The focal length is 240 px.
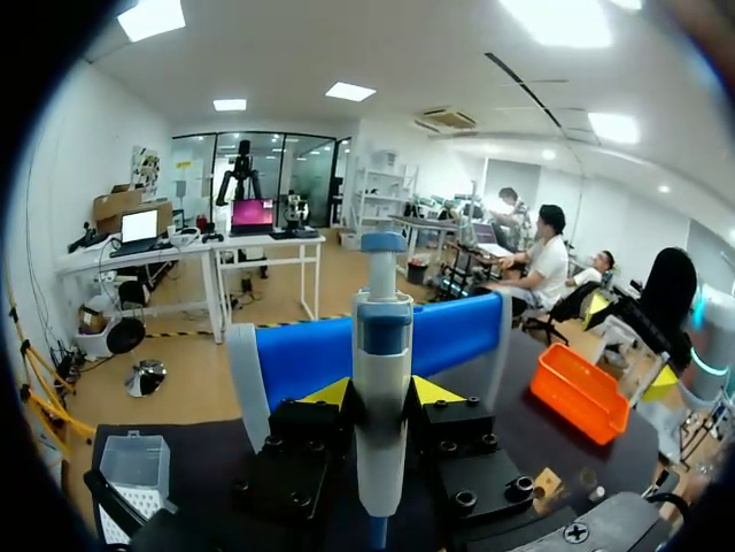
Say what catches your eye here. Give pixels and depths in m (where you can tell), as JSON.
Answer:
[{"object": "grey-white pipette", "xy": [384, 332], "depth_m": 0.090}, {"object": "tip box", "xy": [136, 466]}, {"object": "pipette stand", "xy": [461, 328], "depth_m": 0.233}]

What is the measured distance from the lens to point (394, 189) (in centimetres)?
468.6

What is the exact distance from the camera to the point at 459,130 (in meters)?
3.947

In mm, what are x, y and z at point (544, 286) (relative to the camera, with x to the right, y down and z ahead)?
(1220, -3, 1491)

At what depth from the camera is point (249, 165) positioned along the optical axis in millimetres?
2302

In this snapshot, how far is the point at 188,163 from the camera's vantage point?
138.20 inches

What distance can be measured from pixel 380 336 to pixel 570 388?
1.722 ft

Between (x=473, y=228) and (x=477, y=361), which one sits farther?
(x=473, y=228)

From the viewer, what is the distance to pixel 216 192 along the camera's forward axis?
13.596 feet

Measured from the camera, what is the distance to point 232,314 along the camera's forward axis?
189.0 cm

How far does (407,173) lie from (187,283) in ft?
14.780

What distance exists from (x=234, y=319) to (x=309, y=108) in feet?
12.939

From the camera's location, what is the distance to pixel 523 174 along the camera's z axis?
4533mm

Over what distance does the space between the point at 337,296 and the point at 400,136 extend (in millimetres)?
3819

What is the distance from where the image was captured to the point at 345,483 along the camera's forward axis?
26.2 cm

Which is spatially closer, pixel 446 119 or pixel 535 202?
pixel 446 119

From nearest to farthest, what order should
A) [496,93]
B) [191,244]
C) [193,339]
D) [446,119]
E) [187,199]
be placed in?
1. [191,244]
2. [193,339]
3. [496,93]
4. [446,119]
5. [187,199]

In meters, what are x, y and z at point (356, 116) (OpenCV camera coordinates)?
(-0.433, -3.376, 3.964)
